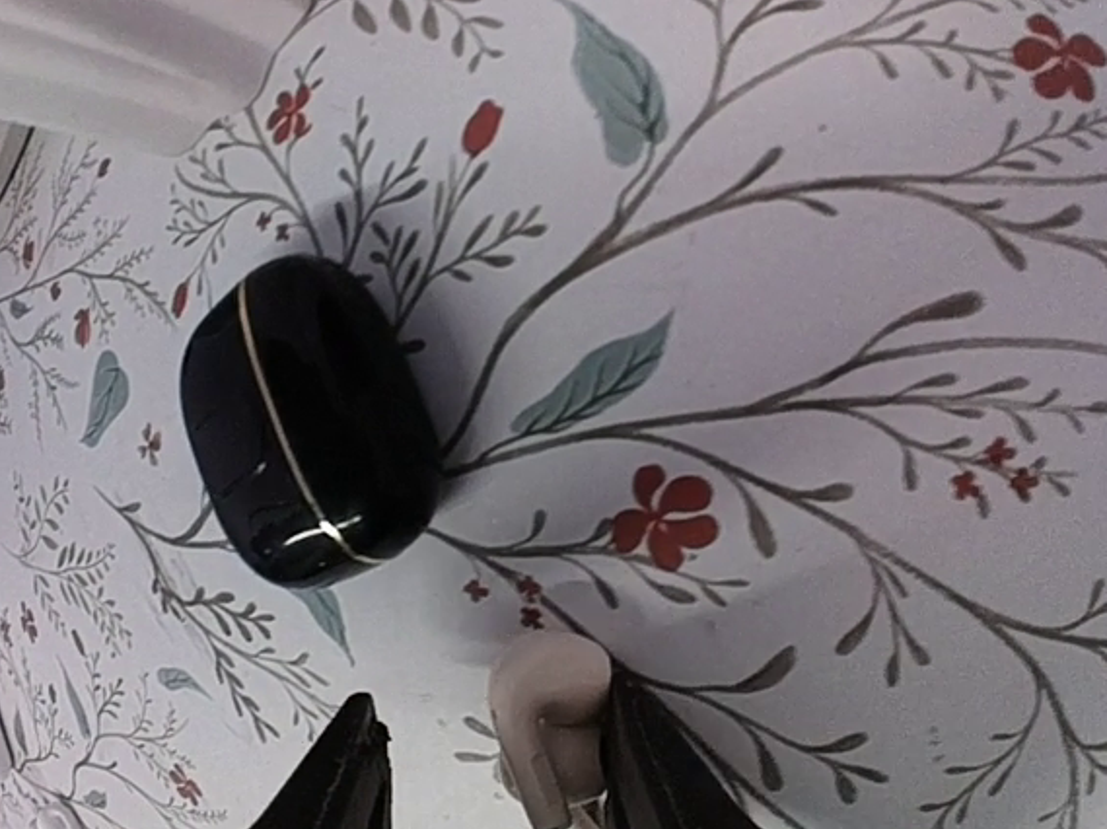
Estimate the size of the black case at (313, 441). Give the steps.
Physical size ≈ 5.0 cm
Edges: (251, 272), (361, 570)
Size in pixels = sqrt((361 - 251)^2 + (570 - 272)^2) = 318 px
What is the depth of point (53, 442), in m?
0.181
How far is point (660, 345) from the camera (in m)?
0.092
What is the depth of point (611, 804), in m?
0.089
